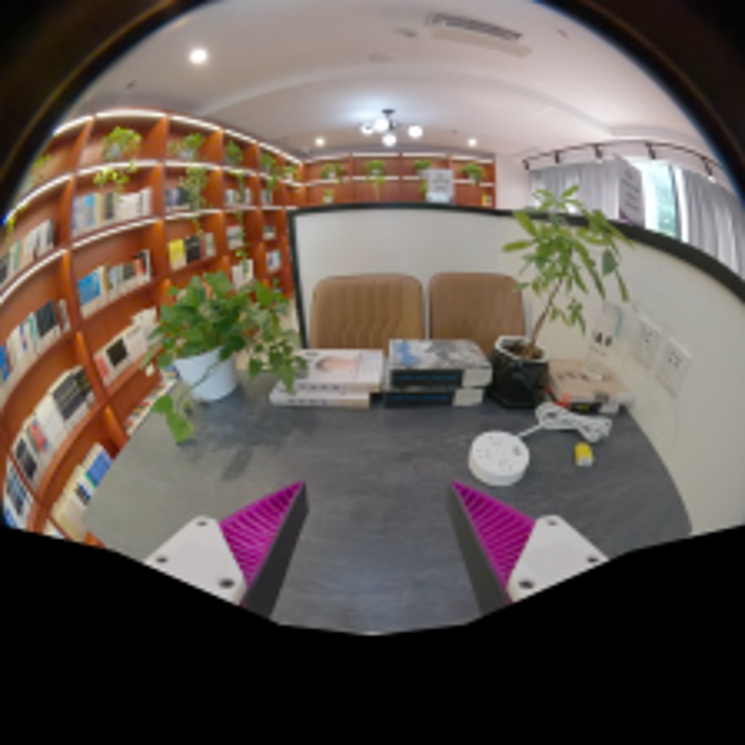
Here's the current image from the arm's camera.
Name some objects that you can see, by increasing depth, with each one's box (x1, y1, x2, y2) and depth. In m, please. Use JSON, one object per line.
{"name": "yellow object", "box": [575, 442, 592, 466], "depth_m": 0.399}
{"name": "white round power strip", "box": [469, 432, 529, 486], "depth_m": 0.412}
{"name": "green plant in black pot", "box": [489, 186, 632, 406], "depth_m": 0.445}
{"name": "green plant in white pot", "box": [140, 273, 306, 442], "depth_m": 0.516}
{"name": "book", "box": [549, 359, 632, 412], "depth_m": 0.525}
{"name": "book", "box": [386, 339, 492, 389], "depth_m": 0.558}
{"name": "book", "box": [382, 386, 486, 409], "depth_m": 0.569}
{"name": "book", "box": [269, 382, 369, 409], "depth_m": 0.599}
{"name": "book", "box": [293, 349, 386, 396], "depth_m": 0.624}
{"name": "brown leather chair", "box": [309, 273, 426, 353], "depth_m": 1.057}
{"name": "brown leather chair", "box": [429, 273, 525, 356], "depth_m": 1.067}
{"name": "book", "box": [166, 239, 186, 269], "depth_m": 1.703}

